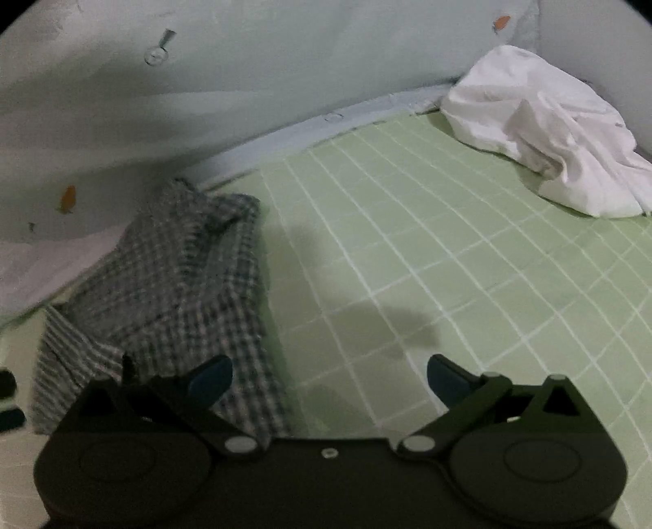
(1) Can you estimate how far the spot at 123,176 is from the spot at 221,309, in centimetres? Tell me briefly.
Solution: Roughly 30.9 centimeters in a straight line.
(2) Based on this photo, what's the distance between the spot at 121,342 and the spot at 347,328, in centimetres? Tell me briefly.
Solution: Roughly 18.9 centimeters.
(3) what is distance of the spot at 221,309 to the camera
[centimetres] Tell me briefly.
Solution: Estimated at 22.8 centimeters.
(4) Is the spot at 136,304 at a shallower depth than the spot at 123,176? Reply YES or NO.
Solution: YES
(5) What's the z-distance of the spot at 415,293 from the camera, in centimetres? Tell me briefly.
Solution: That's 22.0 centimeters.
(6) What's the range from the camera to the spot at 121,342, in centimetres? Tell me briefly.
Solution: Around 20.8 centimeters.
